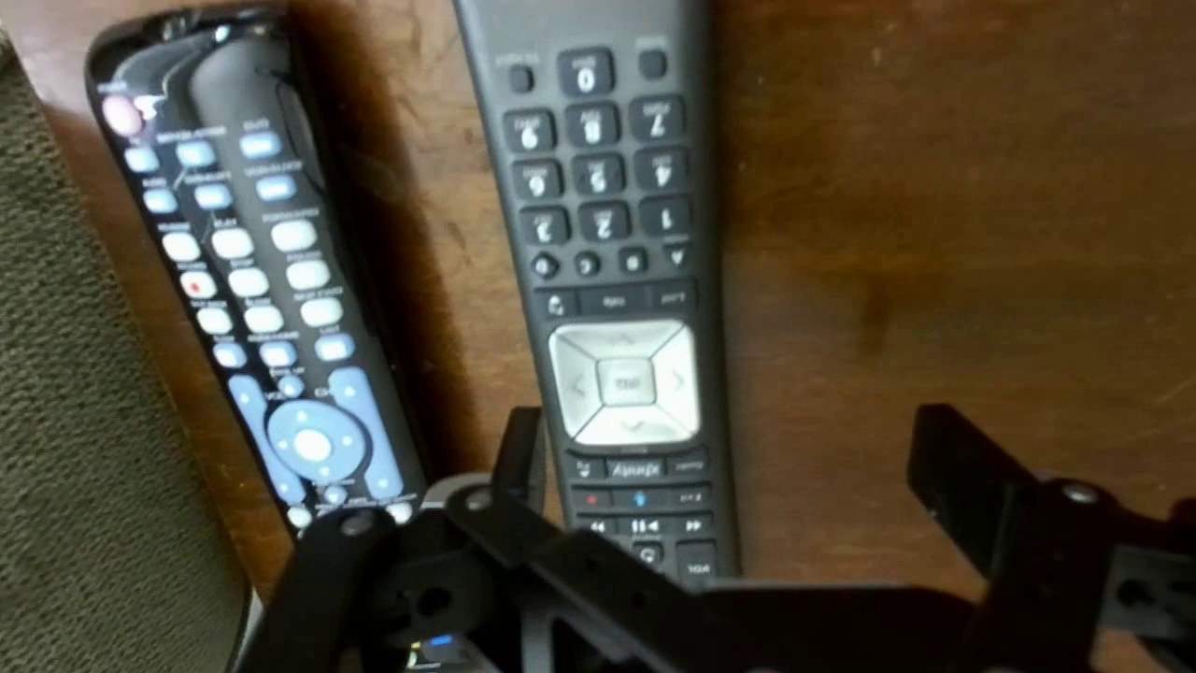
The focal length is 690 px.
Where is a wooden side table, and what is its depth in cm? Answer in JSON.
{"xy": [934, 235], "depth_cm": 16.3}
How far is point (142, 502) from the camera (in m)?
0.214
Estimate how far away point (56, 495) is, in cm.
18.7
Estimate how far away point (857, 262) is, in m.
0.169
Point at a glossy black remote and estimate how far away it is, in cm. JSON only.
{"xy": [253, 252], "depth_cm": 15.7}
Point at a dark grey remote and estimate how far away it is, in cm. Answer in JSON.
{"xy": [626, 383], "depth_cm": 16.3}
